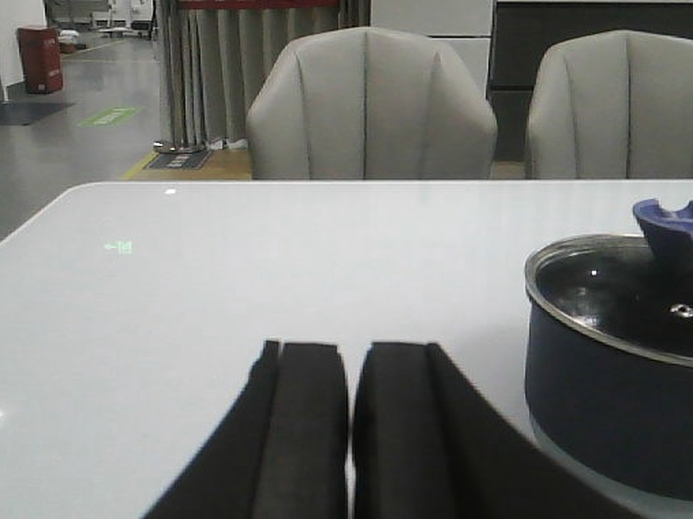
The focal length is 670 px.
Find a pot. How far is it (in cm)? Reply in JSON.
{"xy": [660, 353], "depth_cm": 32.8}
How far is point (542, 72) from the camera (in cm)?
132.1
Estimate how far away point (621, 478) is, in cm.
36.6
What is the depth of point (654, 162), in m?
1.352
